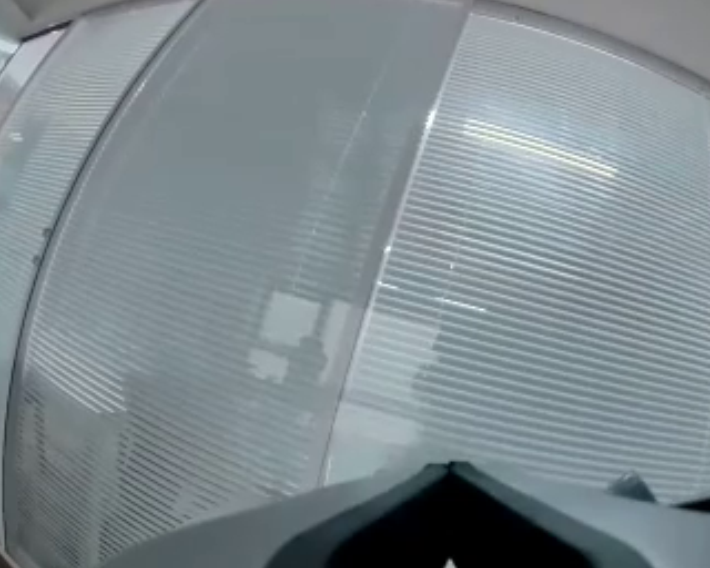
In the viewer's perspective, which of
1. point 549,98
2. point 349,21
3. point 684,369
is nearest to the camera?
point 684,369

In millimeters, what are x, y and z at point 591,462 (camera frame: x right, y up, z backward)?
(466, -372, -513)

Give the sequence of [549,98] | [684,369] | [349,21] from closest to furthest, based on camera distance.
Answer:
[684,369] < [549,98] < [349,21]

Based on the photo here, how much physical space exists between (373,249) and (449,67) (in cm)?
58.8

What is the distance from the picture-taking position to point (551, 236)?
2.156 feet

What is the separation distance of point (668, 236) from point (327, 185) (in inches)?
33.89

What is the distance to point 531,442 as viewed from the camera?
1.821ft

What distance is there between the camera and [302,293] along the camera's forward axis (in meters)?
0.734

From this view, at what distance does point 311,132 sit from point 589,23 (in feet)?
3.228

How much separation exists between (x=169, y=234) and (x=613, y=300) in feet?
3.524

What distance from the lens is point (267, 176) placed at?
83.1cm

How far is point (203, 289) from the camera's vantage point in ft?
2.566

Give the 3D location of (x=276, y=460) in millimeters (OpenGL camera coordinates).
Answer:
(-175, -357, -652)

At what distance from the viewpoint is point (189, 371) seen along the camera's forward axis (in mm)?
738

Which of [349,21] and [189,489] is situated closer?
[189,489]

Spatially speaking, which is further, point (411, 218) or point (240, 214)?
point (240, 214)

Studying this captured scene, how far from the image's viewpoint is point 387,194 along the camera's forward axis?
760 millimetres

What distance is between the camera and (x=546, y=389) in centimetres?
57.6

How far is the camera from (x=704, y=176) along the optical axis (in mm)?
607

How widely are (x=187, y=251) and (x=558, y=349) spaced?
87.8 centimetres

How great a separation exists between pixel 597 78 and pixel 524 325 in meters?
0.817

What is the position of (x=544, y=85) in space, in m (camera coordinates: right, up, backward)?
(0.501, 0.580, -0.770)
